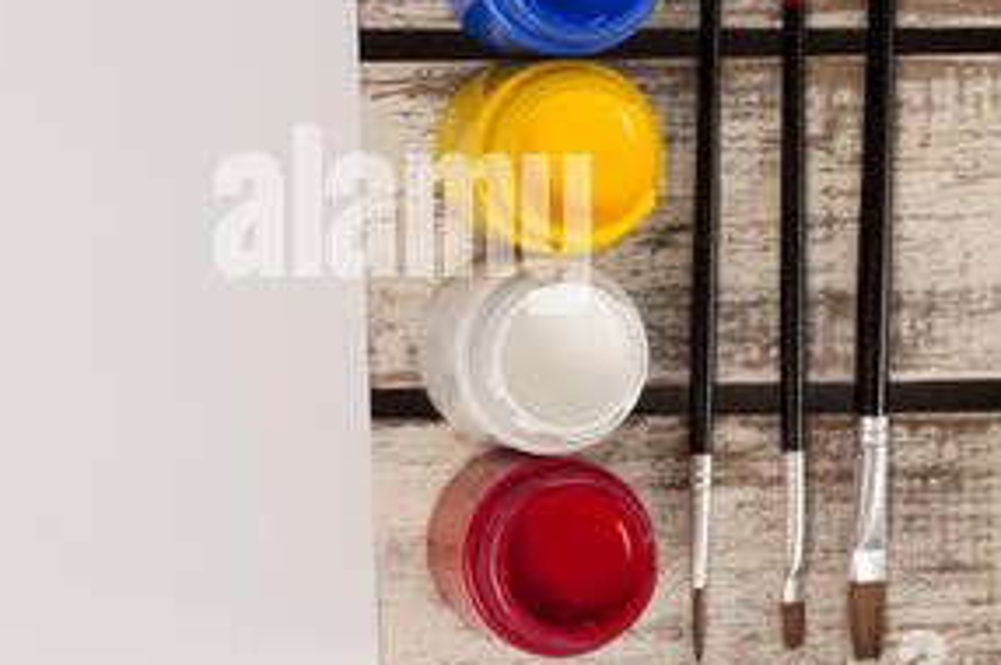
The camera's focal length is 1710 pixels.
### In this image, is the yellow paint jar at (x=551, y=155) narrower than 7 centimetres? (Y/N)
Y.

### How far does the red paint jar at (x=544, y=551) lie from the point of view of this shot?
~36.3 centimetres.

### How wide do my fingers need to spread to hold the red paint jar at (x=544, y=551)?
~4.1 centimetres.

